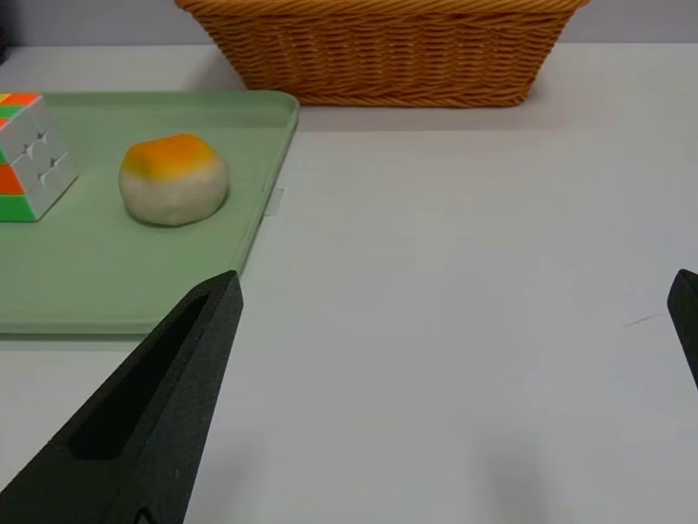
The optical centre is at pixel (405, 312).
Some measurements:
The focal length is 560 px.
where is the bun relative to the camera? answer as x, y, z in metres, using x right, y down, z forward. Answer: (-0.129, -0.075, 0.311)
